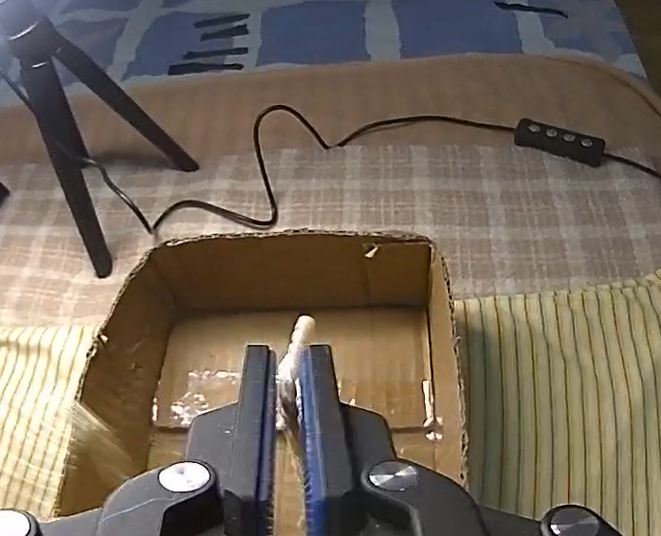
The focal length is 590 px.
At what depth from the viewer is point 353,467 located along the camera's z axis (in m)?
0.086

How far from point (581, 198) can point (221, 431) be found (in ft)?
1.139

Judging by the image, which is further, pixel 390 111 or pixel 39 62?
pixel 390 111

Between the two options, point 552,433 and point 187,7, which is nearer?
point 552,433

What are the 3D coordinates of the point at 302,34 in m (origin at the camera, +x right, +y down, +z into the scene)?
(-0.027, -0.237, 0.560)

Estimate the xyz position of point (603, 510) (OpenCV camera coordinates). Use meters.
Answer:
(0.139, 0.125, 0.255)

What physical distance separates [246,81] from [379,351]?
0.958ft

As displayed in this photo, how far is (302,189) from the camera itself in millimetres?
411

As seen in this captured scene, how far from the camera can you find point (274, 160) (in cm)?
43.3

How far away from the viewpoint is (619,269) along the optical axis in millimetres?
337

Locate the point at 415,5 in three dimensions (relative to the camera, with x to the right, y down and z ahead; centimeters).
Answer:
(9.5, -27.7, 57.2)

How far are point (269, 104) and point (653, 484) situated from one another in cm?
39.8

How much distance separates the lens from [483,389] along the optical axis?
0.997ft

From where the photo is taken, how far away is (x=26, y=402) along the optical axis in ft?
1.086

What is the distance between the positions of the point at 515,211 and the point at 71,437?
0.300 m

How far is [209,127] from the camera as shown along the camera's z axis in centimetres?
46.7

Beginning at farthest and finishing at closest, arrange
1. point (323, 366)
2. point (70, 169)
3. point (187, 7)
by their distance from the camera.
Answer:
point (187, 7) → point (70, 169) → point (323, 366)

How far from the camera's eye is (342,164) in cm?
42.1

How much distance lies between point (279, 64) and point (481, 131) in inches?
8.45

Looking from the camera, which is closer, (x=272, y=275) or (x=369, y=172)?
(x=272, y=275)

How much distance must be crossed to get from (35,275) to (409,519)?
39.4cm

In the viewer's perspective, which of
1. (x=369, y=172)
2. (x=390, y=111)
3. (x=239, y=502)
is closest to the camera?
(x=239, y=502)

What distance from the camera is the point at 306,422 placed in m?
0.098
